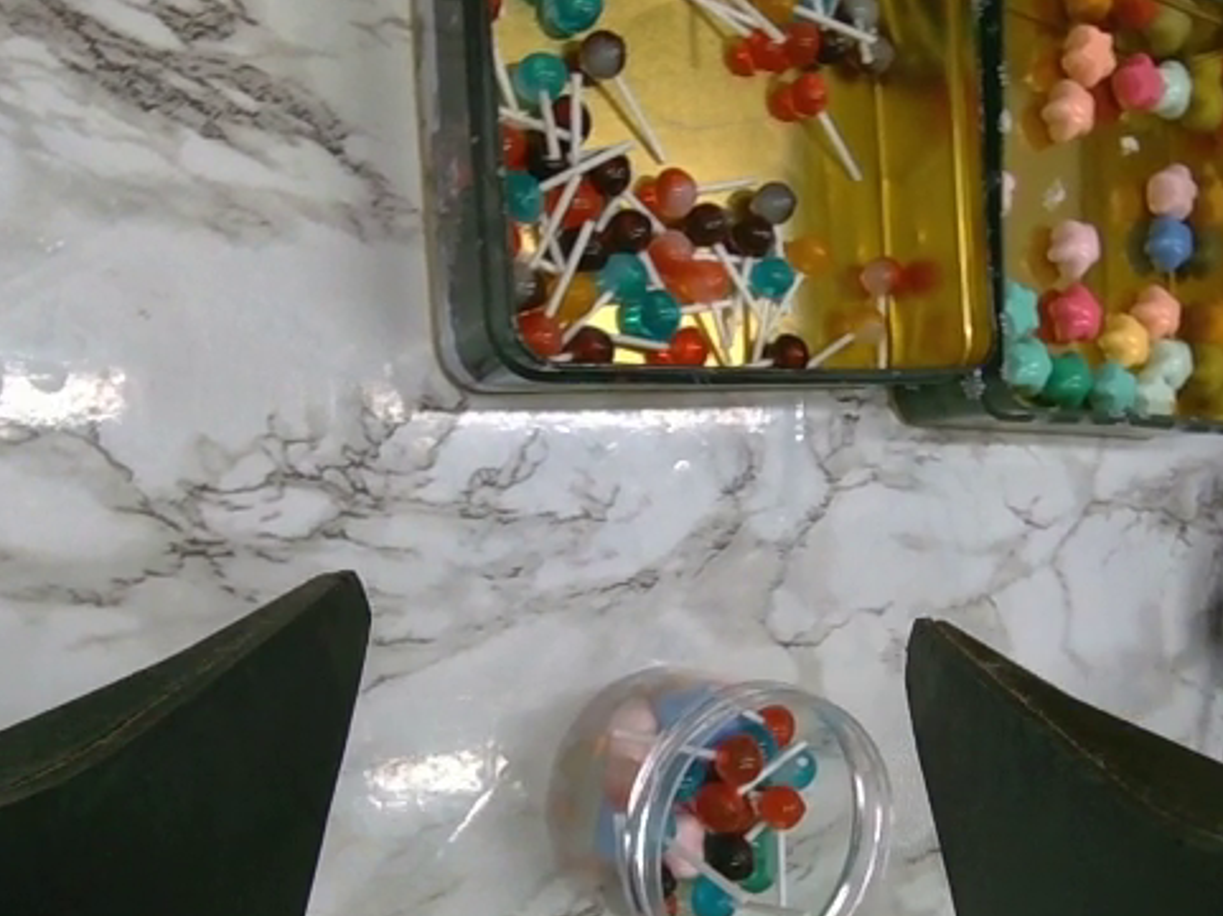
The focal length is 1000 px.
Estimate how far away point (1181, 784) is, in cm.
8.3
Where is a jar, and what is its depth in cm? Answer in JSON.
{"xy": [720, 810], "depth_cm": 28.4}
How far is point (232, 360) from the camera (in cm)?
25.7
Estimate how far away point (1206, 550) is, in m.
0.475
